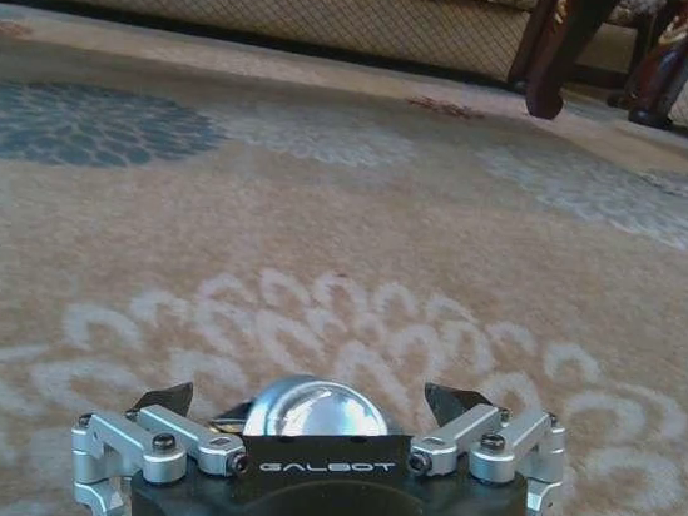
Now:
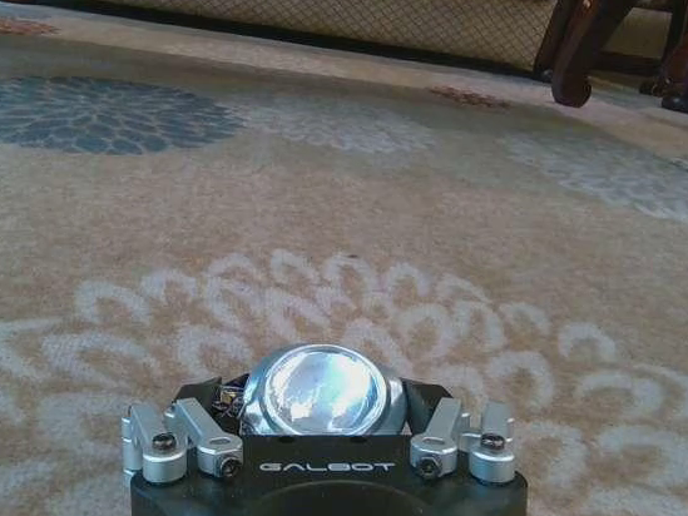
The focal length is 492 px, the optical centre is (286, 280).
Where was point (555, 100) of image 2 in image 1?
[529, 113]
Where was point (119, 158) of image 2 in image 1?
[103, 171]
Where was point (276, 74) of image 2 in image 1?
[257, 82]
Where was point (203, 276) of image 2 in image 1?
[194, 298]
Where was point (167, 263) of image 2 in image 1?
[156, 284]
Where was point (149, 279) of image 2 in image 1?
[139, 302]
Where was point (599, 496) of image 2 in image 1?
out of view
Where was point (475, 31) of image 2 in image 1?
[451, 42]
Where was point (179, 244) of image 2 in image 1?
[168, 264]
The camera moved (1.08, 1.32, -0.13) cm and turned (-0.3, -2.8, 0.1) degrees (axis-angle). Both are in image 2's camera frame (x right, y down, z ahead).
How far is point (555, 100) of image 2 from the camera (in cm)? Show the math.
Match in image 1: (529, 113)
Lens distortion: small
Corrected for the turn = (529, 113) rotated by (0.3, 2.8, -0.1) degrees = (560, 105)
Disparity in x = 560 - 555 = 5 px, too small to triangulate
Estimated depth ≈ 130.5 cm
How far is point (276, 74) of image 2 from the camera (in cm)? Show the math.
Match in image 1: (257, 82)
Lens distortion: small
Corrected for the turn = (257, 82) rotated by (0.3, 2.8, -0.1) degrees = (281, 79)
Disparity in x = 281 - 276 = 5 px, too small to triangulate
Estimated depth ≈ 105.7 cm
